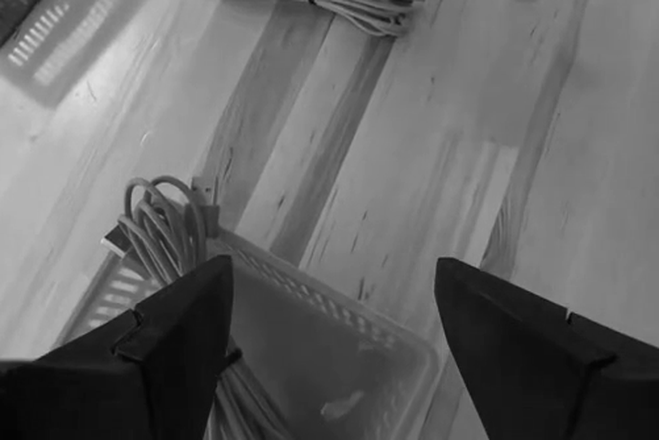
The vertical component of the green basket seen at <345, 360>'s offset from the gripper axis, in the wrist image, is 90 millimetres down.
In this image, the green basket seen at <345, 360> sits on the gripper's right.
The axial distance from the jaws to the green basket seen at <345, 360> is 79 millimetres.
